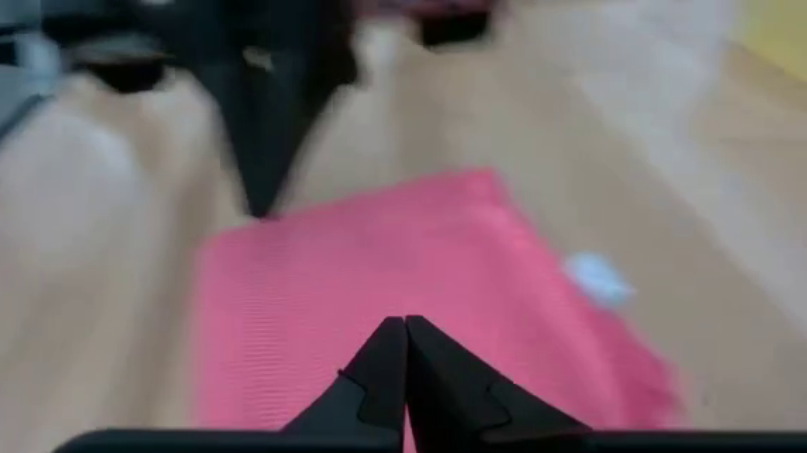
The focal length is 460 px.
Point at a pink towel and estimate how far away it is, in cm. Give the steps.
Location: (426, 249)
Edges: (195, 299), (586, 299)
Size in the image = 586 - 195 = 391 px
Physical size ~ 16.6 cm
Depth = focal length * physical size / size in the image = 460 * 16.6 / 391 = 19.5 cm
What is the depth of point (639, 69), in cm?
31.7
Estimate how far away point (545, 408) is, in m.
0.063
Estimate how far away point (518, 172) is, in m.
0.247
